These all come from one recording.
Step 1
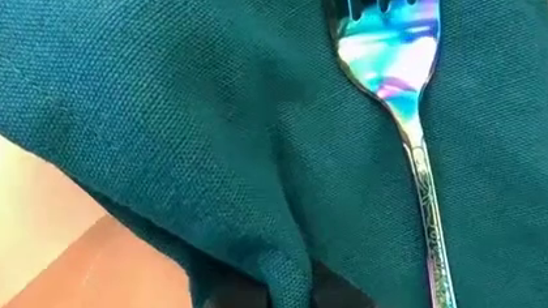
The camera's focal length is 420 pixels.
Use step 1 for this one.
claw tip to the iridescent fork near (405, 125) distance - 5 centimetres
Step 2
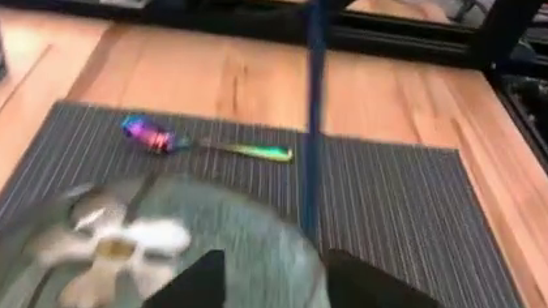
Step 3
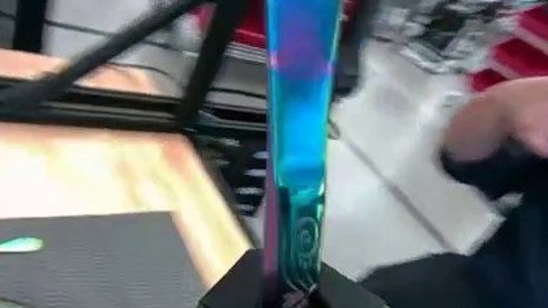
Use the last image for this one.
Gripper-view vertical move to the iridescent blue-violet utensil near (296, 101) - up
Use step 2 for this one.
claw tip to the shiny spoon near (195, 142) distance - 26 centimetres
